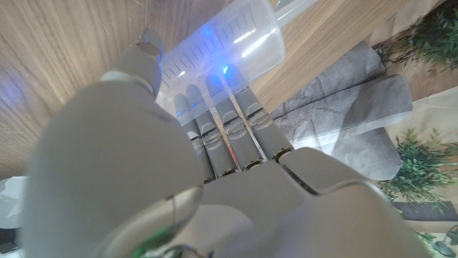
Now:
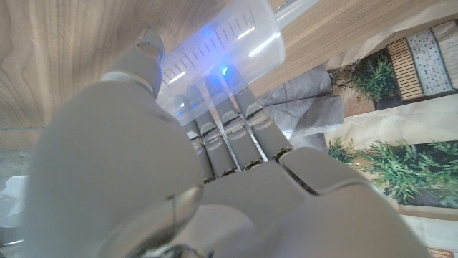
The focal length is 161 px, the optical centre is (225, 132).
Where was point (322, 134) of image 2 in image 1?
[382, 129]
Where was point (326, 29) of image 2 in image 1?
[355, 0]
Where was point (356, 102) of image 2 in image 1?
[428, 76]
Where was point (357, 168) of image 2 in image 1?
[455, 170]
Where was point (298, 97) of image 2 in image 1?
[338, 88]
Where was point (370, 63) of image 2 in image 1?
[441, 17]
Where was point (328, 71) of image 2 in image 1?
[373, 47]
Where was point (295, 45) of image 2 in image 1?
[316, 34]
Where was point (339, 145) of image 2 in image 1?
[414, 141]
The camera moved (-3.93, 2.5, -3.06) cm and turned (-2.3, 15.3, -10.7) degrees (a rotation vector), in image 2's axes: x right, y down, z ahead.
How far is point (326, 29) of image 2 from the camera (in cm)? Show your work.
In image 1: (355, 0)
Lens distortion: small, but non-square pixels can throw off triangulation
Depth by eye ≈ 30.2 cm
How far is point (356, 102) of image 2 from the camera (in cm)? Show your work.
In image 1: (428, 76)
Lens distortion: small, but non-square pixels can throw off triangulation
Depth by eye ≈ 37.0 cm
